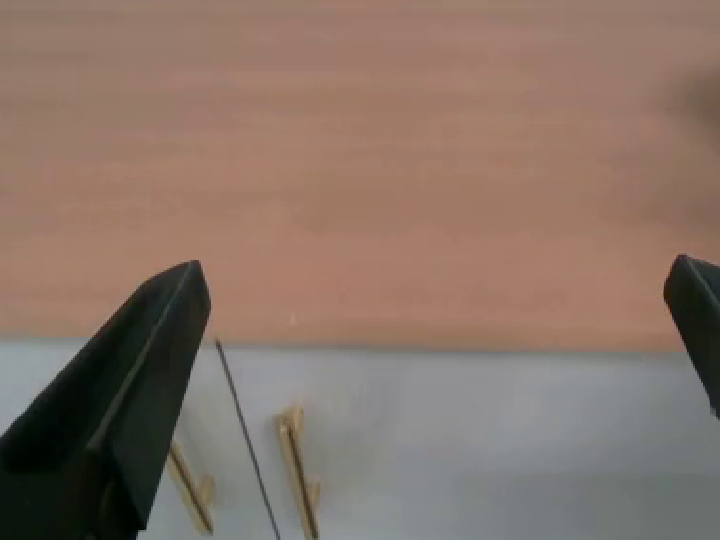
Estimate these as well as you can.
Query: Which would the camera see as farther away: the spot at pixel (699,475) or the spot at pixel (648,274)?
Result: the spot at pixel (699,475)
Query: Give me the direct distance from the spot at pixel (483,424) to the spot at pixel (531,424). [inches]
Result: 1.2 inches
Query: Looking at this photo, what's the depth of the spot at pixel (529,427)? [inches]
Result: 15.1 inches
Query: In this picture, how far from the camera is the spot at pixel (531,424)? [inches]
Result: 15.0 inches
